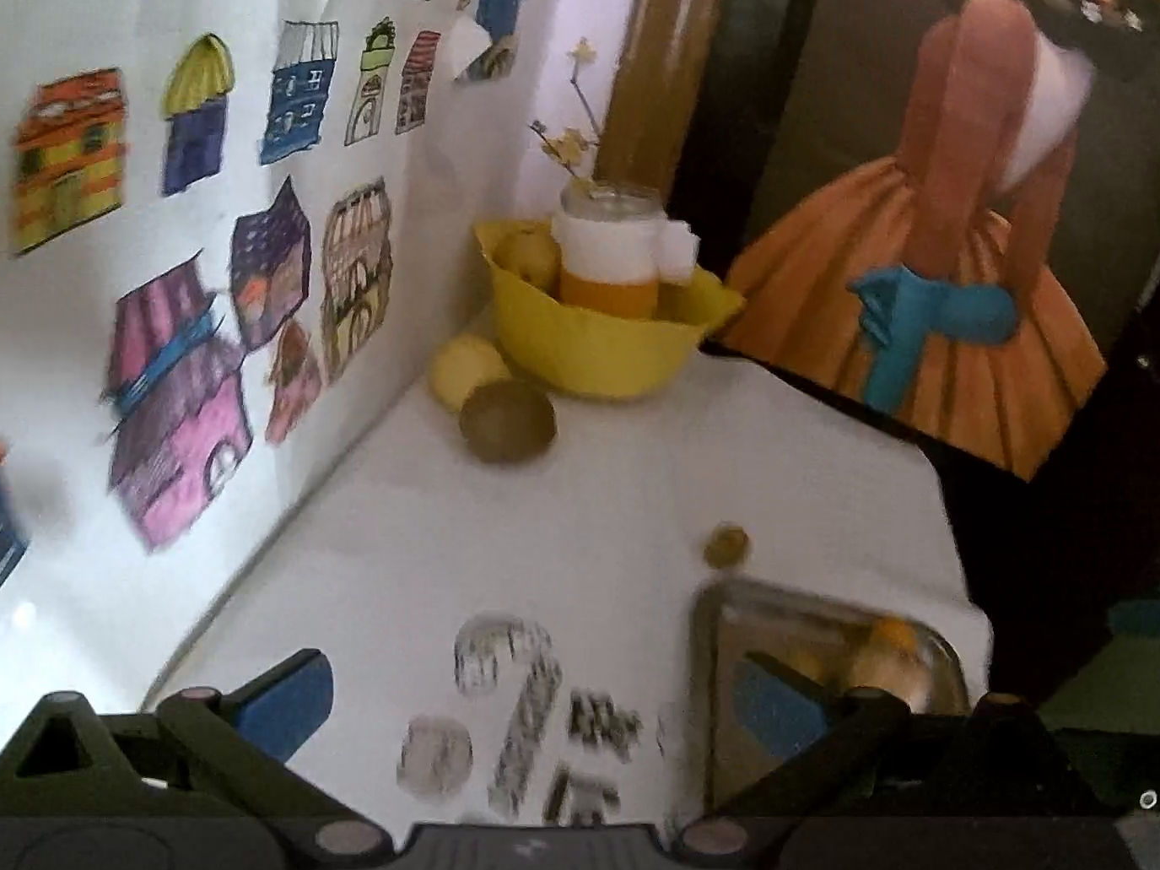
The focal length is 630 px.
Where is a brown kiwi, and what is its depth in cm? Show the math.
Position in the image: (505, 416)
Edges: (461, 429), (553, 414)
Size in the image = √((553 − 461)² + (429 − 414)²) = 93 px
Actual size ≈ 6.2 cm
Depth = focal length × actual size ÷ size in the image = 630 × 6.2 ÷ 93 = 42.0 cm
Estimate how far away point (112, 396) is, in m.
0.175
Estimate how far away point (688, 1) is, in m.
0.389
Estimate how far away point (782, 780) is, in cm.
7.1
